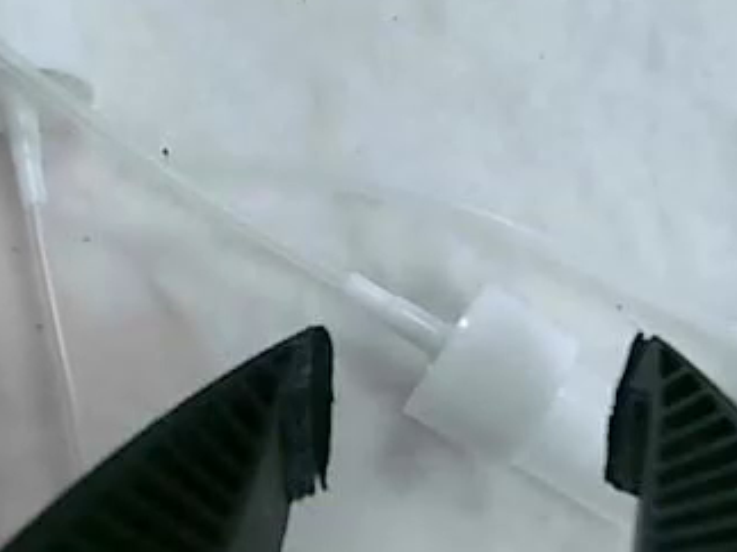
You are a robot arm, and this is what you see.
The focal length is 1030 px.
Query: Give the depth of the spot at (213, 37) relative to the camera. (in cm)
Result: 18.4 centimeters or so.
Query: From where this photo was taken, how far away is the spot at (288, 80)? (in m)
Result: The depth is 0.181 meters.
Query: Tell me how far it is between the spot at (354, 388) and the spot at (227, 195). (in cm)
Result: Estimated: 4.0 centimeters.
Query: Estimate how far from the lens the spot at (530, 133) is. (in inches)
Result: It's about 6.9 inches away.
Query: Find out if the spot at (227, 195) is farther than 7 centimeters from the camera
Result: Yes.
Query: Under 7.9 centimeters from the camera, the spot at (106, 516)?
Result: No.
